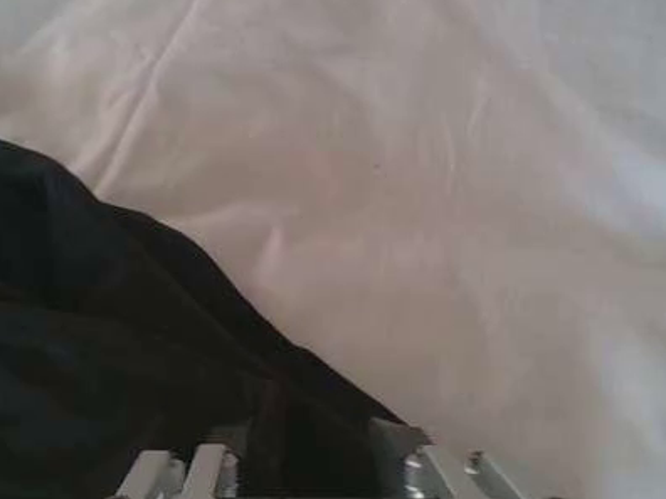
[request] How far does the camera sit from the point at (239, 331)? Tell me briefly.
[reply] About 28.0 centimeters from the camera.
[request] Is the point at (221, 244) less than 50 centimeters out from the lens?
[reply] Yes.
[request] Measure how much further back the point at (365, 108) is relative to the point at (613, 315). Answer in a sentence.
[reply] The point at (365, 108) sits 6.7 centimeters further back.
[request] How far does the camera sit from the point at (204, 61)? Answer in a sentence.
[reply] Its depth is about 37.9 centimeters.
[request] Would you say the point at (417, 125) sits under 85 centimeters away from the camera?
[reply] Yes.
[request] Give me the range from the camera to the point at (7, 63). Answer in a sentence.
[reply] It's roughly 39.0 centimeters from the lens.
